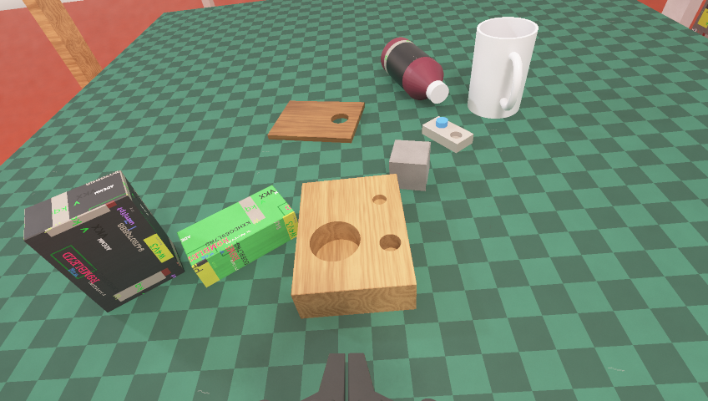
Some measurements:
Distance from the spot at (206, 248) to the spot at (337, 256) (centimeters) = 13
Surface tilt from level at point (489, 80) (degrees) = 90
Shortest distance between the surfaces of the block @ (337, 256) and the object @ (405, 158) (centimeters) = 2
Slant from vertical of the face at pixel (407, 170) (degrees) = 0
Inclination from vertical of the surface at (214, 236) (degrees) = 90
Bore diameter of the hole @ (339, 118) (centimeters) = 3
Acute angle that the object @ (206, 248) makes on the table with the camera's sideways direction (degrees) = 35
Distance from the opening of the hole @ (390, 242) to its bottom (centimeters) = 2
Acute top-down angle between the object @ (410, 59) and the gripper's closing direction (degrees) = 72
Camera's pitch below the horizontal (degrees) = 44
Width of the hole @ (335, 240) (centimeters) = 5
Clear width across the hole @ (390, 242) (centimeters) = 2
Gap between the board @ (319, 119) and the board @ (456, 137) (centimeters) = 10
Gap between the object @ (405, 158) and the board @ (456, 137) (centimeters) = 5
